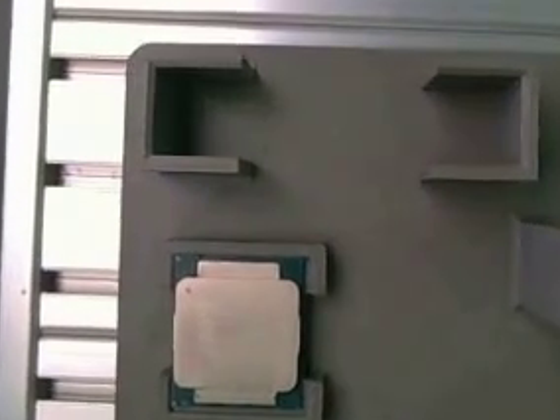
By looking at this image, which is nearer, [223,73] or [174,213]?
[223,73]

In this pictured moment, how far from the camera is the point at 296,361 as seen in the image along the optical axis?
27.3 cm

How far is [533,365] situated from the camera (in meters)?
0.282

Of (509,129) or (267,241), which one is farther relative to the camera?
(267,241)

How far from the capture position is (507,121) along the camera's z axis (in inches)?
10.26

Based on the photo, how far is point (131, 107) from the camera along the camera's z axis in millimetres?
290

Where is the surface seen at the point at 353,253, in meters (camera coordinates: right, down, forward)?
(0.027, 0.015, 0.285)

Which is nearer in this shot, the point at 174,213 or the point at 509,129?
the point at 509,129

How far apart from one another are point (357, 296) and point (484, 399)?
0.059 m

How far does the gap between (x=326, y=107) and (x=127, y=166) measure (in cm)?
7.6

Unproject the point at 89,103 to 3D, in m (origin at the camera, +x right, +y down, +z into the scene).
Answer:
(-0.071, -0.040, 0.297)

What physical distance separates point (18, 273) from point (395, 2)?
0.174 metres

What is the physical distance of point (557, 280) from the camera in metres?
0.228

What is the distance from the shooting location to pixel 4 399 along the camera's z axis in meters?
0.303

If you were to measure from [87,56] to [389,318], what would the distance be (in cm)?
14.9

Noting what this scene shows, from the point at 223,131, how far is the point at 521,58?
113mm

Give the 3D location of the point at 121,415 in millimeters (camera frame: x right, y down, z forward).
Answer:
(-57, 74, 292)

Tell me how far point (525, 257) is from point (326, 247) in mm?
70

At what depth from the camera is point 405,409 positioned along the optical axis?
0.285 metres

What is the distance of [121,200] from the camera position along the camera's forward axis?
0.290 meters

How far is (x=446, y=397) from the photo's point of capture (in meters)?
0.285
